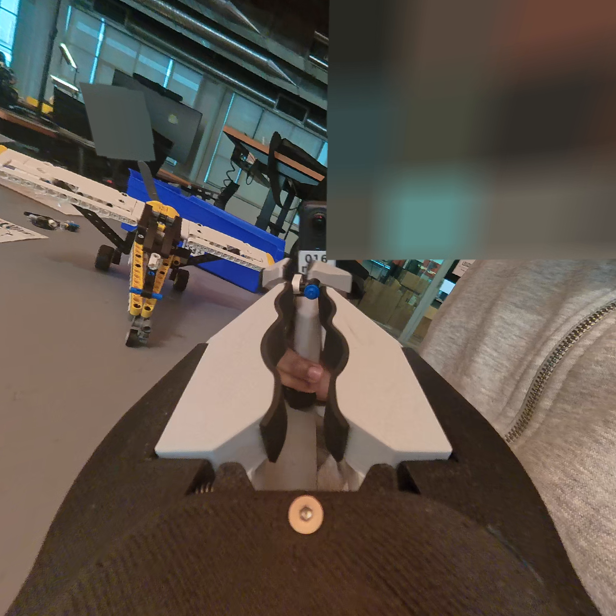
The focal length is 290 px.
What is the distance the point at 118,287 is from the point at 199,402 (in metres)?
0.333

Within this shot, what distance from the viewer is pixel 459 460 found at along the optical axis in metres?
0.061

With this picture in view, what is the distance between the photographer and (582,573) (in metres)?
0.098

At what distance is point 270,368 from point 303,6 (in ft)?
16.619

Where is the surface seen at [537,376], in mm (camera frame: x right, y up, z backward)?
(131, -39, -163)

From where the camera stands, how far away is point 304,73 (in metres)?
4.642

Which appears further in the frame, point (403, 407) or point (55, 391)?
point (55, 391)

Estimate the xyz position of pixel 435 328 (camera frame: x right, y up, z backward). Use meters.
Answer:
(0.124, -0.021, -0.281)

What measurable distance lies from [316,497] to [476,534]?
27 mm

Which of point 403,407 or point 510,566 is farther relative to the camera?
point 403,407

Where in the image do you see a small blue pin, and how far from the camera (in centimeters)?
(311, 290), 15.0 centimeters

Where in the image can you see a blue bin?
[226,228]

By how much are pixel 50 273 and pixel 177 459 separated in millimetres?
345

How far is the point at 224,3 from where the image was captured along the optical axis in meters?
3.777

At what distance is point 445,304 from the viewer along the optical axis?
29.0cm

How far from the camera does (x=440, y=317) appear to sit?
284mm

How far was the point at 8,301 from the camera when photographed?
0.237 metres

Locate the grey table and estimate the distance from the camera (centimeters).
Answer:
(37, 363), 19.3 centimeters

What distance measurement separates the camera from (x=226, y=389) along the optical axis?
0.256ft

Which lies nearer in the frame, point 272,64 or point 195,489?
point 195,489
